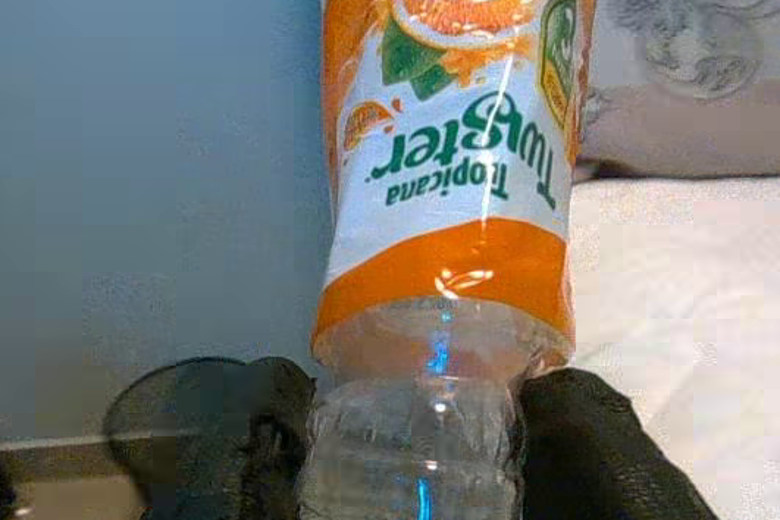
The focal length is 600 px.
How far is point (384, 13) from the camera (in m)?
0.097
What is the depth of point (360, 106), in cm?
9.8
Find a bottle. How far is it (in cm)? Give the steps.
Location: (454, 85)
Endpoints: (313, 336), (571, 346)
Span in the image = √((571 − 313)² + (346 − 336)²) = 258 px
True span ≈ 4.0 cm
Distance = focal length × true span / span in the image = 600 × 4.0 / 258 = 9.3 cm
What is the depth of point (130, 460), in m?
0.931
